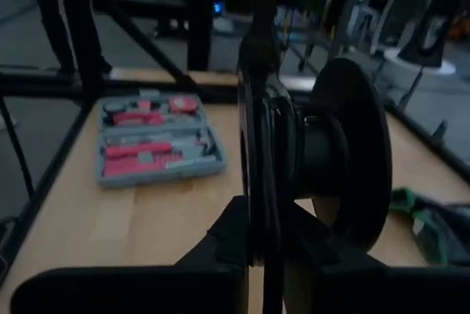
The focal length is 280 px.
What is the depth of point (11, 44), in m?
2.897
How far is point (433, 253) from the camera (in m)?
0.381
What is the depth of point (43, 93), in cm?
60.9
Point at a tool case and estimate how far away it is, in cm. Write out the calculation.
Location: (159, 145)
Edges: (98, 143), (217, 136)
Size in pixels = √((217 - 98)² + (143 - 136)²) = 119 px
Physical size ≈ 20.4 cm
Depth = focal length · physical size / size in pixels = 280 · 20.4 / 119 = 48.0 cm
